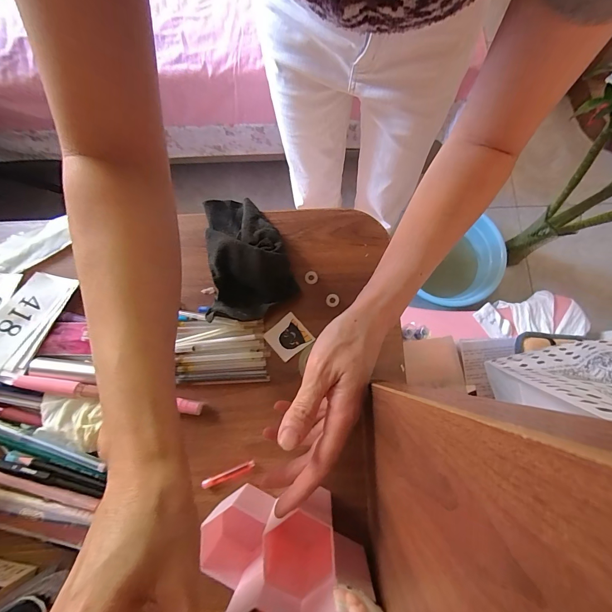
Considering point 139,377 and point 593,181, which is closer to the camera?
point 139,377

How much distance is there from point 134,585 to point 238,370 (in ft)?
0.628

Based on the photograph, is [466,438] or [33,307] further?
[33,307]

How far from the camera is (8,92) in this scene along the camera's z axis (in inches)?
35.54

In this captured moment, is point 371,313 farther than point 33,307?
No

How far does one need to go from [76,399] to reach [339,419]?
26.9cm

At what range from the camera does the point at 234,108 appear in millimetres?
954

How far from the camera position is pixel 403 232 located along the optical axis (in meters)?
0.295

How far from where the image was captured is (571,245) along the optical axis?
123.2 centimetres

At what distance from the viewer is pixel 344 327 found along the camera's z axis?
23.9cm

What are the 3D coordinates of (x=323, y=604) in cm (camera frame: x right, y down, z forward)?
(1.4, 20.3, 22.0)

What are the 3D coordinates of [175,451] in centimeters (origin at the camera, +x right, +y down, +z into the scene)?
(-8.1, 9.1, 21.1)

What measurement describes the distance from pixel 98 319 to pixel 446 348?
568 mm

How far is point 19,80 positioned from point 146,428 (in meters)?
1.147

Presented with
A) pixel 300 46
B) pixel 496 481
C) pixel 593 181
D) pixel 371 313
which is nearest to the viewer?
pixel 496 481

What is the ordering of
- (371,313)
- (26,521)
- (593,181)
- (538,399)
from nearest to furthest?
(538,399)
(371,313)
(26,521)
(593,181)

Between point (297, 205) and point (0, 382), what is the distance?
693 millimetres

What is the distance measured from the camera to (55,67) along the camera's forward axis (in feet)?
0.706

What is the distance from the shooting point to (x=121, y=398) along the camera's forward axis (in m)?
0.213

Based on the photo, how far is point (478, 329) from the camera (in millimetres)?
959

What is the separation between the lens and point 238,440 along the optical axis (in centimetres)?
33.9

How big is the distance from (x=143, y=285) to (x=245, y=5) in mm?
939

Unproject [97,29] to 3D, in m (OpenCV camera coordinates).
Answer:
(-0.131, -0.176, 0.214)
